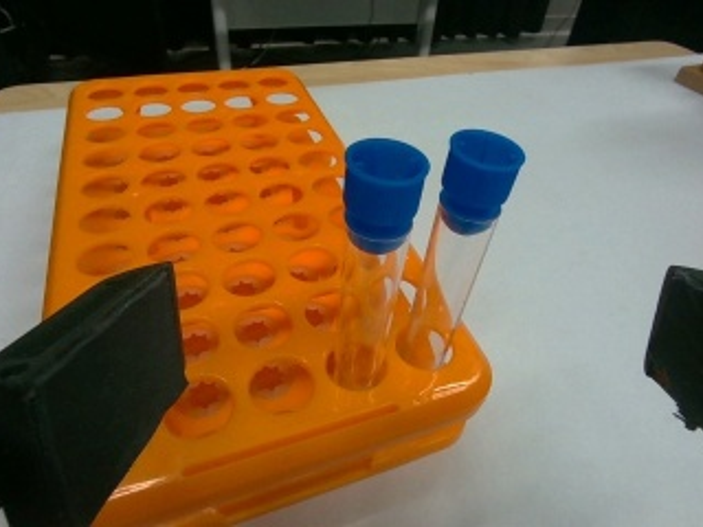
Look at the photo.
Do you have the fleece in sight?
No
How far into the scene is the surface at column 255, row 200, counting from the camera?
Around 19.9 centimetres
At which pixel can you see an orange tube rack, and how far away, in cm? Write "None" for anything that's not in the picture.
column 201, row 209, 19.2 centimetres
How far is the surface at column 106, row 47 from where the picture was taken?
Around 158.3 centimetres
